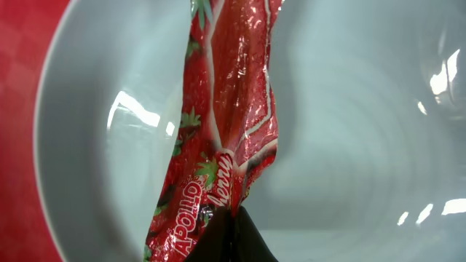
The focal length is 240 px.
Relative to the end effector, the pale mint-blue plate seen at (349, 131) falls on the right.
From the fingertips, the distance to the red snack wrapper seen at (226, 131) comes to 37 millimeters.
